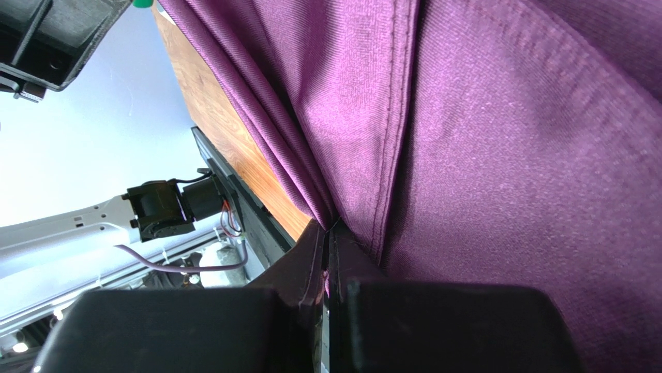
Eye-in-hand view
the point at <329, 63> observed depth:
4.2 in
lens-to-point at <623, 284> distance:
2.4 in
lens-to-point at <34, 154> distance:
26.8 in
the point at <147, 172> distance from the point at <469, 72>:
35.4 in
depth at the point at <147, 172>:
32.7 in
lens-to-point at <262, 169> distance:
11.5 in
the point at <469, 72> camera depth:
2.9 in
